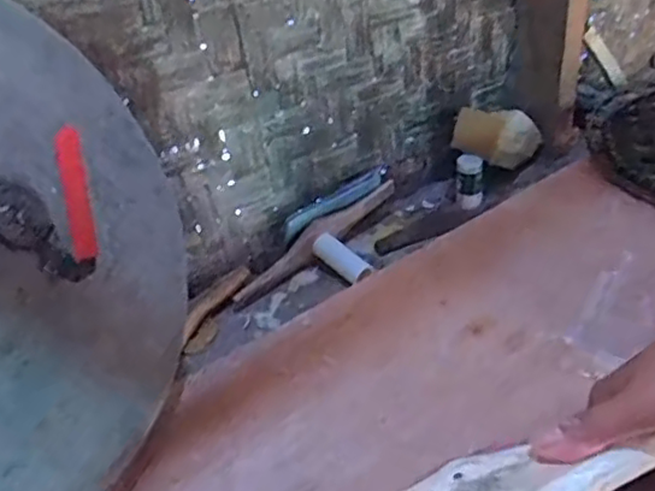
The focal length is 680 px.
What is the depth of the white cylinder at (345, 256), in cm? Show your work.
Endpoints: (314, 240), (363, 277)
Physical span ~ 7.7 cm
Apparent span = sqrt((363 - 314)**2 + (277 - 240)**2) = 61 px
Depth = focal length * physical span / apparent span = 680 * 7.7 / 61 = 85.8 cm
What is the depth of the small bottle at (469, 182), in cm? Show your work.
Endpoints: (469, 154), (469, 210)
Physical span ~ 7.7 cm
Apparent span = 210 - 154 = 56 px
Depth = focal length * physical span / apparent span = 680 * 7.7 / 56 = 93.5 cm
